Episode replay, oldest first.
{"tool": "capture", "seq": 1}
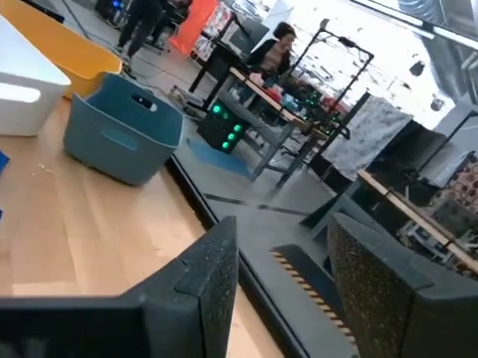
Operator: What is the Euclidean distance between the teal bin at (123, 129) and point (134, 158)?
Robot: About 0.04 meters
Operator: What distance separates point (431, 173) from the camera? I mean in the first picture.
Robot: About 2.43 meters
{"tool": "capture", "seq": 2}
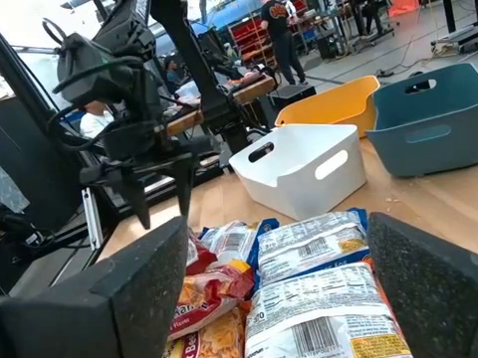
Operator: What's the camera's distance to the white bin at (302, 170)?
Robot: About 0.40 meters
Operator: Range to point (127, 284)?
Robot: About 0.07 meters
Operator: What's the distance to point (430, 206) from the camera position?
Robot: About 0.36 meters
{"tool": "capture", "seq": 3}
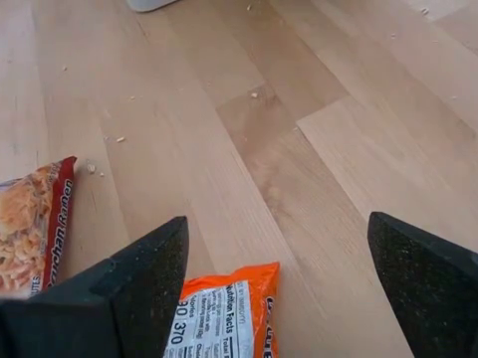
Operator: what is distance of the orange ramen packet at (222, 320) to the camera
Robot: About 0.13 meters
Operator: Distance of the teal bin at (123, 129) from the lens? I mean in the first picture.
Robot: About 0.39 meters
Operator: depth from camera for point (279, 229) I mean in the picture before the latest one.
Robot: About 0.39 meters
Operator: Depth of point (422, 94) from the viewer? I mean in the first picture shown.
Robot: About 3.54 meters
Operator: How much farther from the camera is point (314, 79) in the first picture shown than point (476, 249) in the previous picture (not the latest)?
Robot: 3.09 meters
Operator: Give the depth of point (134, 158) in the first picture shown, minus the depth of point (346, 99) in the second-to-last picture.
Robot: -0.25 meters
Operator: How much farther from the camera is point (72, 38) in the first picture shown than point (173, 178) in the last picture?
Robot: 0.36 meters
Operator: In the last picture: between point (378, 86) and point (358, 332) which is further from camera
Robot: Point (378, 86)
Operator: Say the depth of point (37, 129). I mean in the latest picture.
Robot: About 0.29 meters
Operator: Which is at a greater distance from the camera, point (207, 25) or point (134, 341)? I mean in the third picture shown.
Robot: Point (207, 25)
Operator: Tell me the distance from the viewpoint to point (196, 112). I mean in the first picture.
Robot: About 3.62 meters
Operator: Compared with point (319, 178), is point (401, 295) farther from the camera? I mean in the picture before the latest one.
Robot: No
